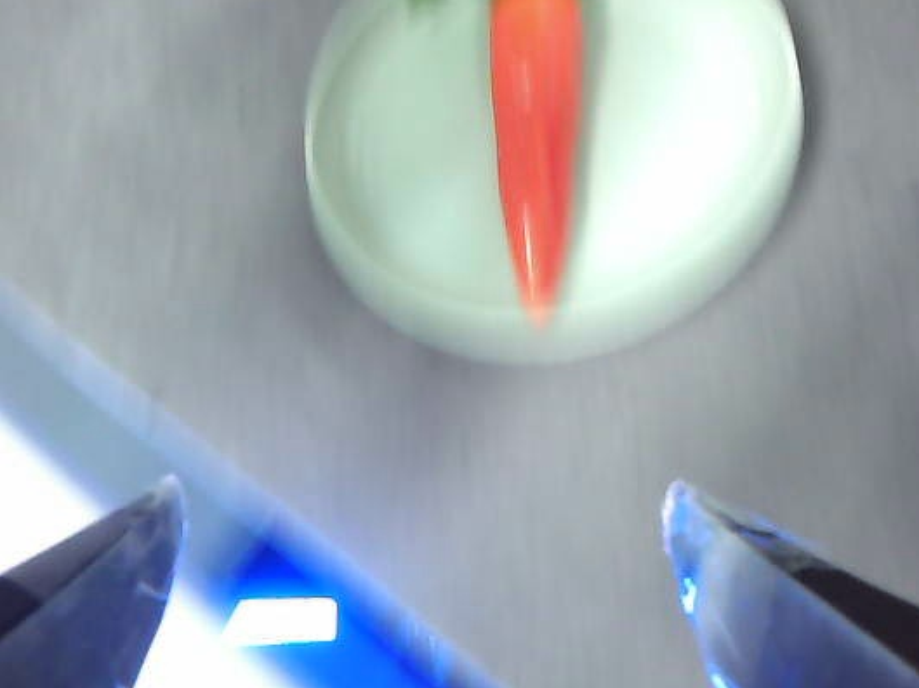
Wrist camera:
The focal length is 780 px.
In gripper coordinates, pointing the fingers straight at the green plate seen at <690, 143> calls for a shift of 10.6 centimeters right and 3.7 centimeters up.
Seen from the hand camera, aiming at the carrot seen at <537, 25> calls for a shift up.
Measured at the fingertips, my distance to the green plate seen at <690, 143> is 23.9 centimeters.
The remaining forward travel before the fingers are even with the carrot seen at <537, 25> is 21.6 centimeters.
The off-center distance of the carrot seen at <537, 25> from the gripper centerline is 4.3 centimeters right.
